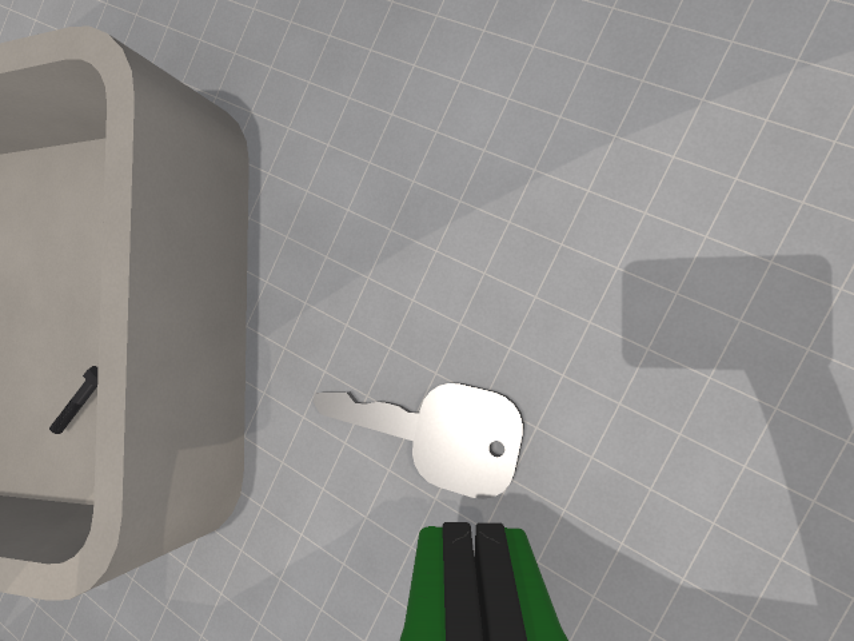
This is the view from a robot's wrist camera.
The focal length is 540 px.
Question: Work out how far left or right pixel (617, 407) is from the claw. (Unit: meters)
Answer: right by 0.036 meters

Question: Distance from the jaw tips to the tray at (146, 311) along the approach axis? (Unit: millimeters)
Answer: around 20 millimeters

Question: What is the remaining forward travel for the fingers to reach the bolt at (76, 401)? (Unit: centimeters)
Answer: around 5.5 centimeters

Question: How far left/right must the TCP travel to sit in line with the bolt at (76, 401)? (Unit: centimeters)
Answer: left by 11.9 centimeters

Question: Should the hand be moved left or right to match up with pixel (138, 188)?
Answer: left

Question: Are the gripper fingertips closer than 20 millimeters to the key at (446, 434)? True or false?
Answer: false

